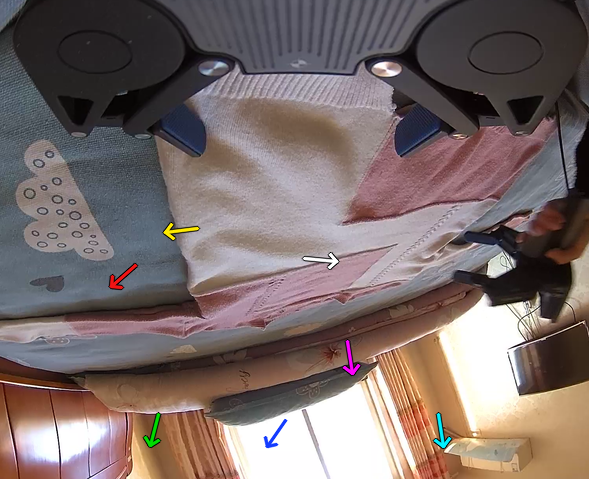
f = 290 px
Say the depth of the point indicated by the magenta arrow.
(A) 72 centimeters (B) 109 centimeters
B

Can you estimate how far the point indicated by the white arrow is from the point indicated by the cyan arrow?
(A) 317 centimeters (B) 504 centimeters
A

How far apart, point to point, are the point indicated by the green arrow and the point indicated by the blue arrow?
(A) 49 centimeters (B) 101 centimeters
B

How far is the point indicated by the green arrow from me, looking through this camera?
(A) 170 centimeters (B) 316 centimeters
A

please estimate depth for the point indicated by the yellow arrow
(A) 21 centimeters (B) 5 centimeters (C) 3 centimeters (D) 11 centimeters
A

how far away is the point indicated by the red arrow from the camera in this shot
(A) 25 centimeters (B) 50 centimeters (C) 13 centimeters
A

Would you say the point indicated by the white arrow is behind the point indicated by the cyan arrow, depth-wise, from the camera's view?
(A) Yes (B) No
B

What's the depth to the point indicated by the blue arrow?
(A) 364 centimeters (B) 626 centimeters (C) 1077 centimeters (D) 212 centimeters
D

